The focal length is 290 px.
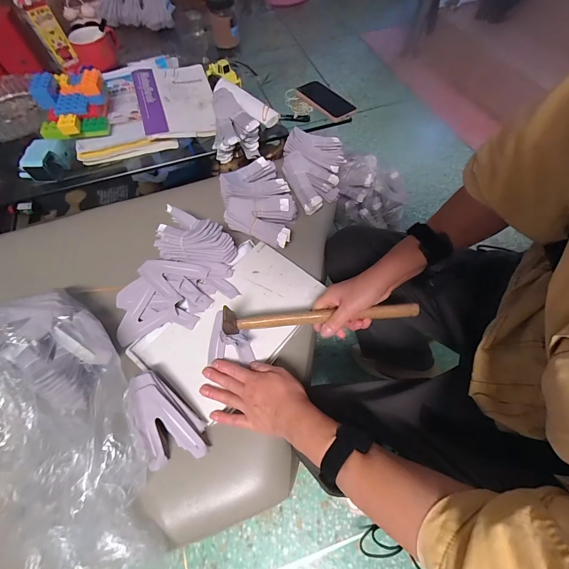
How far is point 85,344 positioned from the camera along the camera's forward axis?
1.447 ft

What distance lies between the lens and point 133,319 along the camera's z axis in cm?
50.7

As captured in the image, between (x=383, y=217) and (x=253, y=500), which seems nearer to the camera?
(x=253, y=500)

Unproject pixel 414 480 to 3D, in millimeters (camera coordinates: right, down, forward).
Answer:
(115, 173, 260)

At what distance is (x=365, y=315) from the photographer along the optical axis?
43.3 cm

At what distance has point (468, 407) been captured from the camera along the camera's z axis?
370mm

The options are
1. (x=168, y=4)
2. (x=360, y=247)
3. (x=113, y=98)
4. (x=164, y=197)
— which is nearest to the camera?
(x=360, y=247)

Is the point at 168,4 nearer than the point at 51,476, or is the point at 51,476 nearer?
the point at 51,476

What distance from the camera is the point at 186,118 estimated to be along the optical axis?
0.667 m

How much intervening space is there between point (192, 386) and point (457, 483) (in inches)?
13.65

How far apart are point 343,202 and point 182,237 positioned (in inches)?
22.89

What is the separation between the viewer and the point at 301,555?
618mm

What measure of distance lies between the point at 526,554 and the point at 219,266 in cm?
48.5

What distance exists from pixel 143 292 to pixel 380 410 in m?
0.427

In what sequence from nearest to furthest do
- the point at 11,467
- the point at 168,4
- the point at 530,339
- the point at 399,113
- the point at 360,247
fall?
the point at 530,339 → the point at 11,467 → the point at 360,247 → the point at 168,4 → the point at 399,113

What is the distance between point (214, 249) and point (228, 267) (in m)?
0.043

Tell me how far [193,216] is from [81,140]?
0.326 m

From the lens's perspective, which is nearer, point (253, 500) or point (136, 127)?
point (253, 500)

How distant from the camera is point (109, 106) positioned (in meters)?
0.707

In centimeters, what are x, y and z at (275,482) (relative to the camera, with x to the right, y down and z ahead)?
(-1.2, 28.5, 42.3)

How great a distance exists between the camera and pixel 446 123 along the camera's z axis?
1.422m

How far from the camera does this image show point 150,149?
0.644m

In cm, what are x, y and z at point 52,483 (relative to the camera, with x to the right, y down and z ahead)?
(-28.4, 24.4, 35.9)
